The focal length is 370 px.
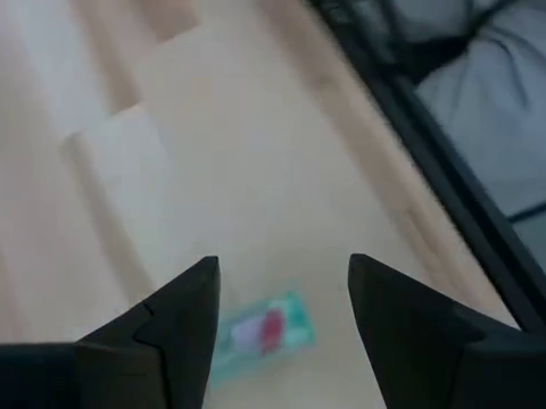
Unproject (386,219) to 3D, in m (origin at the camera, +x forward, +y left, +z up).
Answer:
(0.168, -0.050, -0.007)

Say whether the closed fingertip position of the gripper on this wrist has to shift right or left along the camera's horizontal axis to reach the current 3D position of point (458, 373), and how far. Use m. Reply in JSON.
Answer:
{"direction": "right", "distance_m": 0.026}

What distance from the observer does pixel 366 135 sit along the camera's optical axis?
0.584 feet

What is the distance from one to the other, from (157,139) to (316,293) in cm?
10.4

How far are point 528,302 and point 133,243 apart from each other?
0.171 m

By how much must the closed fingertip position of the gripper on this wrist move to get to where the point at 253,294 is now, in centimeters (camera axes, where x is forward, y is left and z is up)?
(4.9, 1.2, -1.9)

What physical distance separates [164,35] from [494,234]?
18.6 centimetres

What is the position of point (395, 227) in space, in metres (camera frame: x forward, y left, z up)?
(0.167, -0.054, -0.010)

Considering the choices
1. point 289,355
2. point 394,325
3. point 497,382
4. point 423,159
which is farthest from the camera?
point 423,159

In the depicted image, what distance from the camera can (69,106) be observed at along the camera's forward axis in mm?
180

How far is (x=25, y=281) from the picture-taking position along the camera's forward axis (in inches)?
6.19

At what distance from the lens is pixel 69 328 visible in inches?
6.01

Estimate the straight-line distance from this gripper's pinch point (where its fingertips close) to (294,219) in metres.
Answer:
0.059

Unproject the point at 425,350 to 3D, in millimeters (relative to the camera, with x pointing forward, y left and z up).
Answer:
(69, -28, -27)

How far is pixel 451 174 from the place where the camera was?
171 mm

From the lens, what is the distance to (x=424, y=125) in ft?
0.578

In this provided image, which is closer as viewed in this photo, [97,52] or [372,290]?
[372,290]

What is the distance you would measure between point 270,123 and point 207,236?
6.3 cm

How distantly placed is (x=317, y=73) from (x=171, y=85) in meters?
0.074

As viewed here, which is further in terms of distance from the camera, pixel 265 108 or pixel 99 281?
pixel 265 108

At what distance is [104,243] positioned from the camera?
0.532 ft

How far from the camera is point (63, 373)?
1.36 inches

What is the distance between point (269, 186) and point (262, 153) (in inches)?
0.66

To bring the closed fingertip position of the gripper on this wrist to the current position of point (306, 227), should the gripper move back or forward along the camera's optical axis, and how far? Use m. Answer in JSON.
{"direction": "forward", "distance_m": 0.056}

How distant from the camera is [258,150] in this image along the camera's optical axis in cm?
17.5

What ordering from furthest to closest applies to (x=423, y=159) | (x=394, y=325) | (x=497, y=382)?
(x=423, y=159), (x=394, y=325), (x=497, y=382)

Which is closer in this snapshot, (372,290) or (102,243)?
(372,290)
